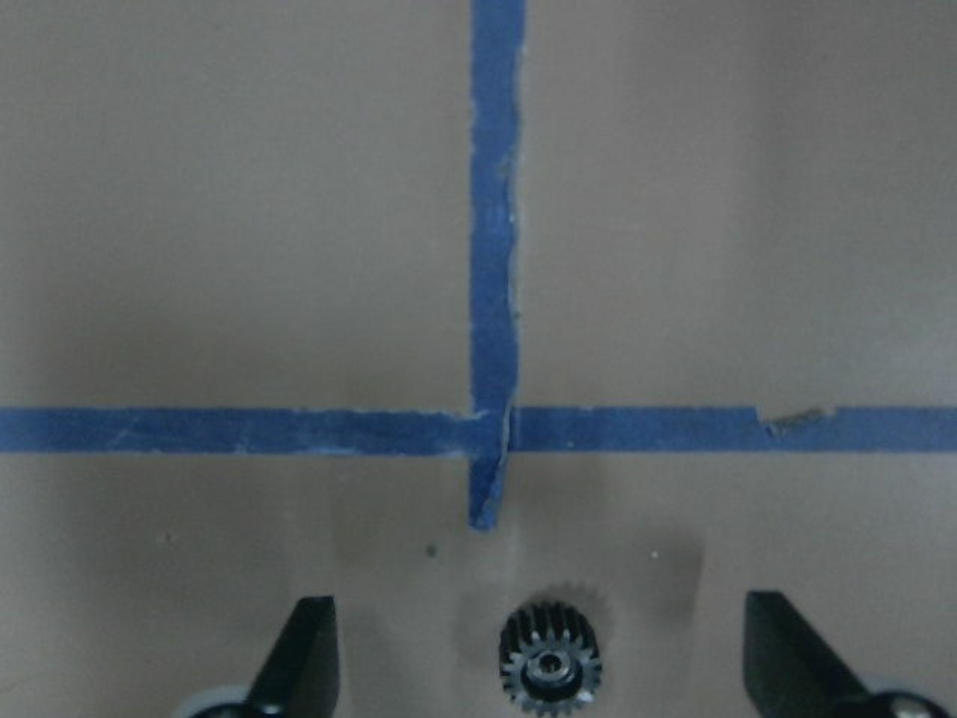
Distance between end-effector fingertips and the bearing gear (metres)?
Close to 0.012 meters.
